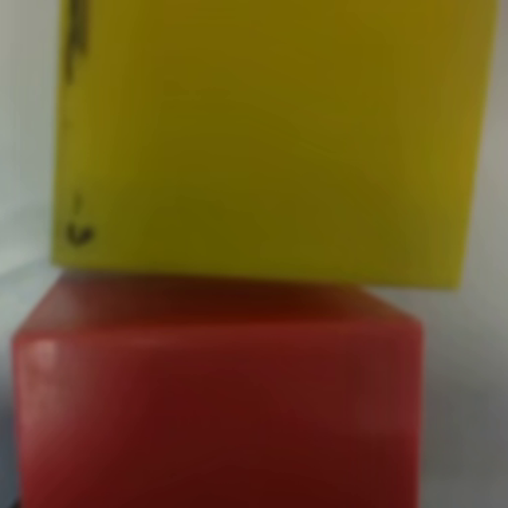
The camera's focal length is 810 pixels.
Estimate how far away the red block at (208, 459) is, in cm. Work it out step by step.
True span ~ 4.2 cm
Endpoints: (20, 459), (417, 459)
Span in pixels = 417 - 20 = 397 px
Distance = focal length * true span / span in pixels = 810 * 4.2 / 397 = 8.6 cm
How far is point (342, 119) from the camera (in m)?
0.07
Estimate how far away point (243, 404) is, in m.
0.09
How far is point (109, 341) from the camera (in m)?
0.08
